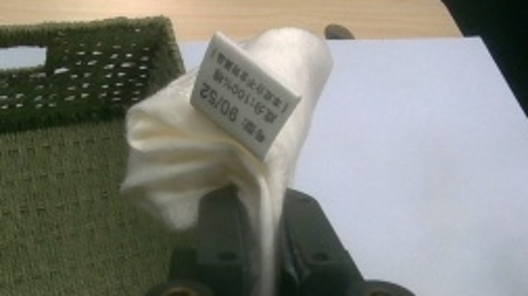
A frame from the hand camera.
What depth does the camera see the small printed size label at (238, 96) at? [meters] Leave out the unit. 0.093
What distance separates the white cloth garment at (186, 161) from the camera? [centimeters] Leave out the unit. 10.6
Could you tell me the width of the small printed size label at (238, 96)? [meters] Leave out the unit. 0.015
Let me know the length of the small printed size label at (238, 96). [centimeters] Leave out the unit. 2.2
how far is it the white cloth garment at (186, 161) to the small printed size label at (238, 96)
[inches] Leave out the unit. 0.8
